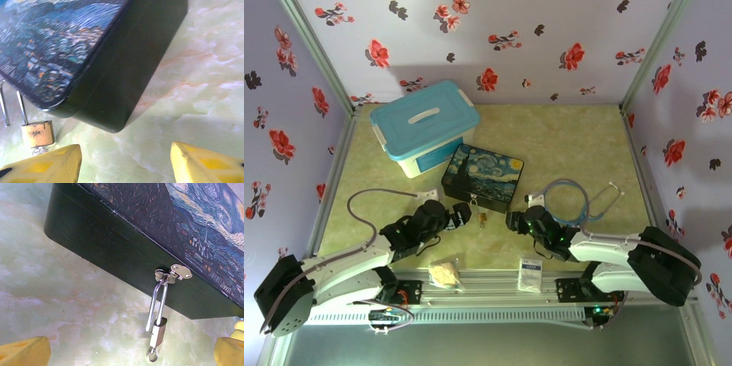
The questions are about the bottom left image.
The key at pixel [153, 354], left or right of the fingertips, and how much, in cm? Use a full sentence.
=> The horizontal offset in the image from the tool tip to the key at pixel [153, 354] is 2.7 centimeters to the right.
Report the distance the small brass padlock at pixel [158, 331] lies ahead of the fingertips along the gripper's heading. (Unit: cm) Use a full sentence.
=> The approach-axis offset between the TCP and the small brass padlock at pixel [158, 331] is 6.8 centimeters.
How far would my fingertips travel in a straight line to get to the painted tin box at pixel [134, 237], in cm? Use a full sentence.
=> The straight-line distance between the gripper tips and the painted tin box at pixel [134, 237] is 7.3 centimeters.
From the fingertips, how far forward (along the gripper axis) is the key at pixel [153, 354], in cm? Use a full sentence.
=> The fingertips would come level with the key at pixel [153, 354] after a forward move of 6.6 centimeters.
